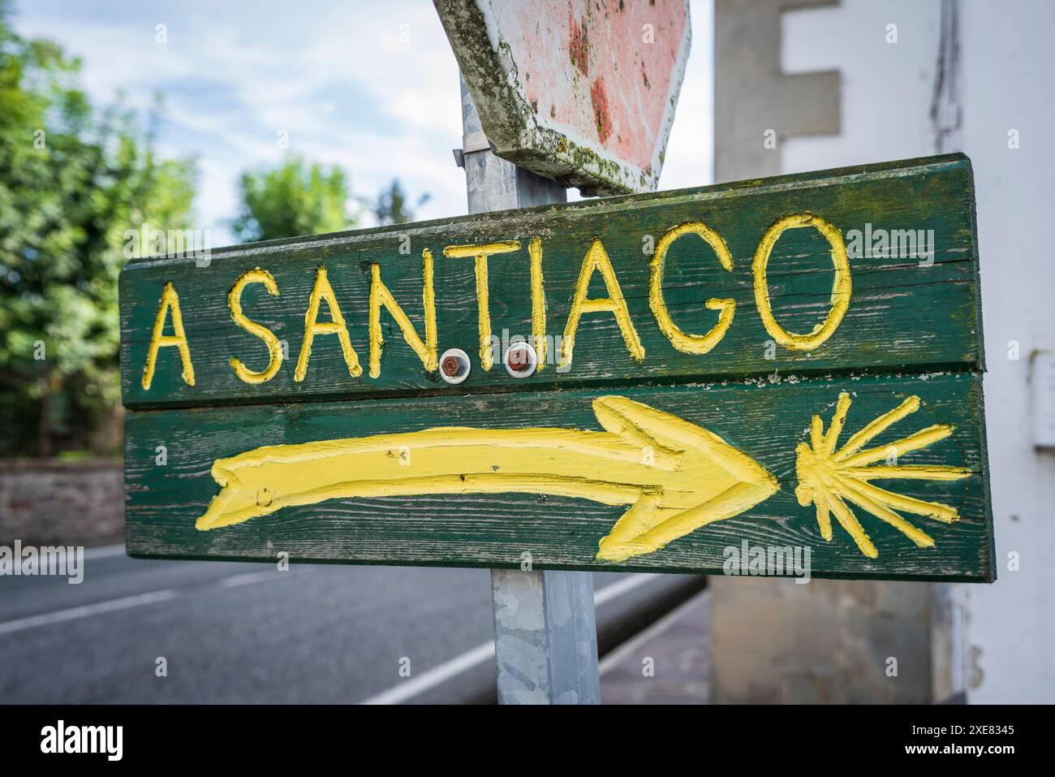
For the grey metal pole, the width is 7 cm.
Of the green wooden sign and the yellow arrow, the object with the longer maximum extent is the green wooden sign.
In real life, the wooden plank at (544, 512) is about 64 cm long.
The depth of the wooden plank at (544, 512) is 94 cm.
